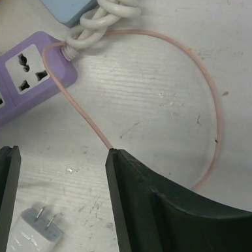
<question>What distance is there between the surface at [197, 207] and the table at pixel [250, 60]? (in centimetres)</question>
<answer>19.8cm</answer>
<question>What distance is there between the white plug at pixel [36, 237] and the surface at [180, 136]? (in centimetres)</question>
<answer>15.4cm</answer>
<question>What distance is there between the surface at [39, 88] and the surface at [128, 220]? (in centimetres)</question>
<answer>16.0cm</answer>
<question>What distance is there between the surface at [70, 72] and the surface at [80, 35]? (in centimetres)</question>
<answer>3.2cm</answer>
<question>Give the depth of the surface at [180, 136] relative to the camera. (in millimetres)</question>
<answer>253mm</answer>
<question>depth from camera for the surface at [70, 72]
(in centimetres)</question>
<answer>24.3cm</answer>
